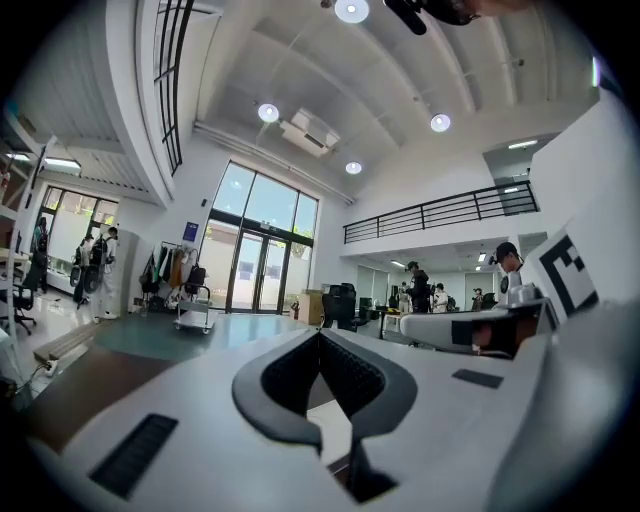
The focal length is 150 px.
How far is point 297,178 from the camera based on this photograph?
5164 mm

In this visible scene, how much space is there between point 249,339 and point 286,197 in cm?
462.2

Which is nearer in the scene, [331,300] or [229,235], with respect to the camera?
[331,300]

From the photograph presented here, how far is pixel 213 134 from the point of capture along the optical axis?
3.086m

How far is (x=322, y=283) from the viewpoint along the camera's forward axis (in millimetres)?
5491

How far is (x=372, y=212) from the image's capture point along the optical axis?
17.936 feet

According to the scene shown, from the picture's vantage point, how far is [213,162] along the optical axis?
3.417 meters

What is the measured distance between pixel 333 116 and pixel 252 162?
2.982 metres

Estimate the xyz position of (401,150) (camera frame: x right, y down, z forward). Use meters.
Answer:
(3.118, -3.978, 4.656)

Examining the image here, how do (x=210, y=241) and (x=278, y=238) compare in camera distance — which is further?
(x=278, y=238)

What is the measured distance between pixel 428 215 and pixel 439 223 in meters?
0.403

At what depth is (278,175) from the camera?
4762 millimetres

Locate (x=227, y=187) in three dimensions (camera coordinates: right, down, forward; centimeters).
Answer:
(-276.2, -203.1, 391.6)

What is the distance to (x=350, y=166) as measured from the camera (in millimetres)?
4665

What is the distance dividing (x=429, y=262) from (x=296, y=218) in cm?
561.8

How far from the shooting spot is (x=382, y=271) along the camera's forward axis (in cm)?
758.6

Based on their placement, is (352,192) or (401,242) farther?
(352,192)
